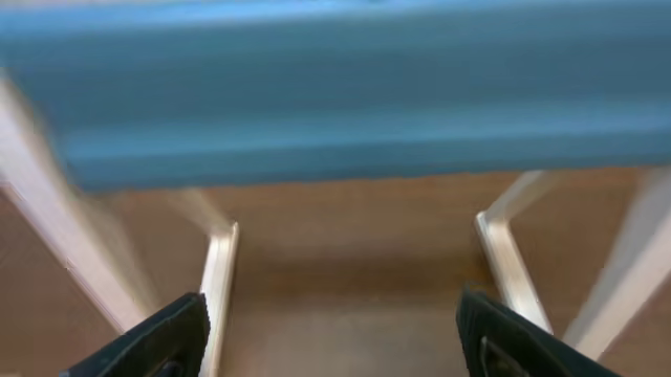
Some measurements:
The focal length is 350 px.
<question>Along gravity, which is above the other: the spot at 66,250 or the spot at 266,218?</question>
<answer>The spot at 66,250.</answer>
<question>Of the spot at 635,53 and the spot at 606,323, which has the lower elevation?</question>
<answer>The spot at 606,323.</answer>
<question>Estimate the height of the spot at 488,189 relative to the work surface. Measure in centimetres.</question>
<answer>0.0 centimeters.</answer>
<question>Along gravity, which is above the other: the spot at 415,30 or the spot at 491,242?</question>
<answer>The spot at 415,30.</answer>
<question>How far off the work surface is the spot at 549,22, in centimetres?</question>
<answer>27.1 centimeters.</answer>
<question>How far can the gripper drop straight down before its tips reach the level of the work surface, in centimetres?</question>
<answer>23.5 centimeters.</answer>
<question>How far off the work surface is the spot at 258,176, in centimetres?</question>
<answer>21.7 centimeters.</answer>
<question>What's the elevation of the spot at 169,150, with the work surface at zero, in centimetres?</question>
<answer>23.2 centimeters.</answer>
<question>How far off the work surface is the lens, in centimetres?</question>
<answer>33.1 centimeters.</answer>
